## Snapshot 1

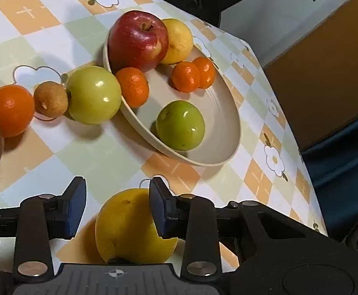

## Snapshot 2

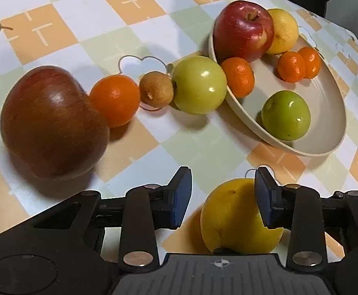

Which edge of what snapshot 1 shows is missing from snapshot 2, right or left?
Right
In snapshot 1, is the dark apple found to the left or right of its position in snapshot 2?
Left
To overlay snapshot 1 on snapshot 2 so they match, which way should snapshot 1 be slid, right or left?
Right
